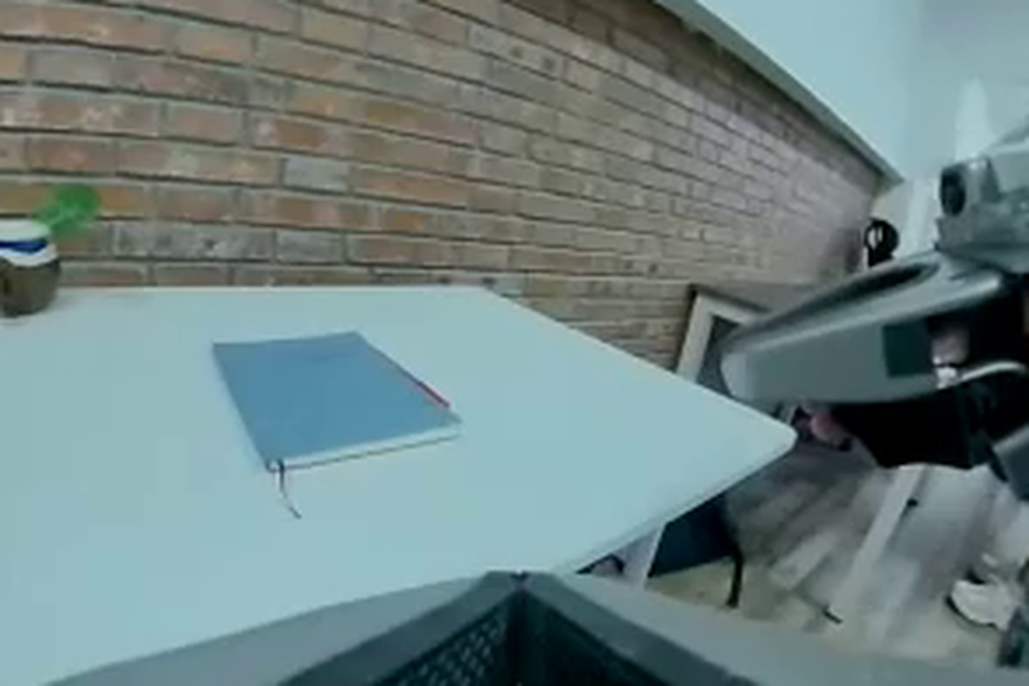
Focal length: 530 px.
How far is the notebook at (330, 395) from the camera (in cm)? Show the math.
True size ≈ 15.3 cm
Edges: (237, 409), (421, 383)
Size in pixels = √((421 − 237)² + (409 − 383)²) = 186 px
Distance = focal length × true size / size in pixels = 530 × 15.3 / 186 = 43.6 cm
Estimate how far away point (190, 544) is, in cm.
23.4
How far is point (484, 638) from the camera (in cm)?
9.1
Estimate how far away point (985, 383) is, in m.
0.166
